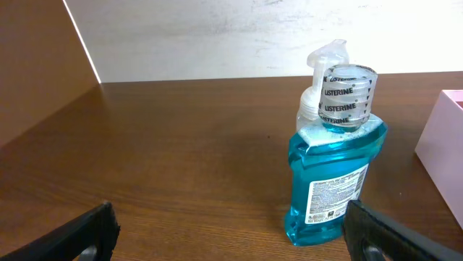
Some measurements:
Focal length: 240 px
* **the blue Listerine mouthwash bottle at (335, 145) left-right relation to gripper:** right
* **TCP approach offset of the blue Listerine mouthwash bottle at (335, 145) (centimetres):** 6.9
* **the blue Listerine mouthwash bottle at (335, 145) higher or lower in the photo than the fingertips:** higher
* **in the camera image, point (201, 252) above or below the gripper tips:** below
